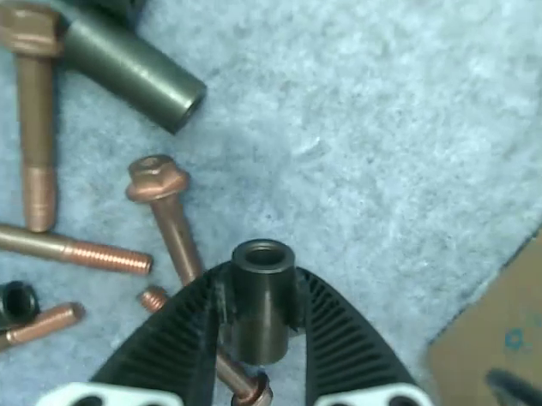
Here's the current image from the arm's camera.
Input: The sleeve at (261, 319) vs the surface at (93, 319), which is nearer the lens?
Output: The sleeve at (261, 319)
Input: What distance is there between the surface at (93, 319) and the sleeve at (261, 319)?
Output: About 0.09m
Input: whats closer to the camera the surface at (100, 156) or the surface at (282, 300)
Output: The surface at (282, 300)
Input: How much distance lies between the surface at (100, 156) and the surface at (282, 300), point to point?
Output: About 0.08m
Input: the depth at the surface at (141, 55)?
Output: About 0.10m
